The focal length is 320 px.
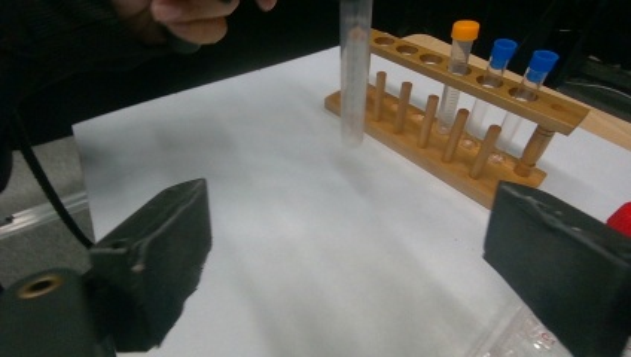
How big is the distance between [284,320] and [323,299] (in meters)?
0.031

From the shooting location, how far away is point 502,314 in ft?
0.744

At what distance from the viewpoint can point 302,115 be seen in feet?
1.316

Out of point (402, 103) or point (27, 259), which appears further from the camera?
point (27, 259)

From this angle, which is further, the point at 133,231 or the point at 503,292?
the point at 503,292

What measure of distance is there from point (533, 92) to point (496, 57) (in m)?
0.041

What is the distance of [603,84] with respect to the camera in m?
1.588

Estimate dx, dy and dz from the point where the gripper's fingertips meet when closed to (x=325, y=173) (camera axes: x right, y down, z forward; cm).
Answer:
(0.2, -1.4, 21.7)

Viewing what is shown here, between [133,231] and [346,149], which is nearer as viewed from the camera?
[133,231]

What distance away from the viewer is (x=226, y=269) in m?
0.255

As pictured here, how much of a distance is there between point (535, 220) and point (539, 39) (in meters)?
1.628

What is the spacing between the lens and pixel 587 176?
31.9cm

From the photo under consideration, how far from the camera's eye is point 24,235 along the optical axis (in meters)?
1.081

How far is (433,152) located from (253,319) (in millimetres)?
228

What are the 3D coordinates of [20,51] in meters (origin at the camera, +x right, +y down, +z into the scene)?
(-0.191, -0.083, 0.208)

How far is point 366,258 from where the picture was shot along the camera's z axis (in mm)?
260

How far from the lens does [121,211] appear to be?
29.9cm

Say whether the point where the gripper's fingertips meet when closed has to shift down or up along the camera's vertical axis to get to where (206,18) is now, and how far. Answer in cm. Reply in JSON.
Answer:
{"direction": "up", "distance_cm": 11.0}

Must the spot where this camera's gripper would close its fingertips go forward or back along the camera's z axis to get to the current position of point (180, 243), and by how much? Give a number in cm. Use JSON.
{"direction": "back", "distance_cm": 4.0}

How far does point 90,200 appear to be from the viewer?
31.0 centimetres

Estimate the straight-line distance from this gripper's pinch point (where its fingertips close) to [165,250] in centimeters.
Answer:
6.1

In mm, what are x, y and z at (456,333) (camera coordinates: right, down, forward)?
(97, 105, 218)

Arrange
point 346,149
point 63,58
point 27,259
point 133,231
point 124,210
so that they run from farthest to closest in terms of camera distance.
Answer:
point 27,259 > point 346,149 > point 124,210 > point 63,58 > point 133,231

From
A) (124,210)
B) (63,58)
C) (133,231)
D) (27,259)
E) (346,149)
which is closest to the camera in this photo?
(133,231)

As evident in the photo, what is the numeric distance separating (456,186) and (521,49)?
1.365m

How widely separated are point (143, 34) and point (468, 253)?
294 mm

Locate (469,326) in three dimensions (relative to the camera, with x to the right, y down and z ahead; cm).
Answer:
(10.7, 10.2, 22.2)
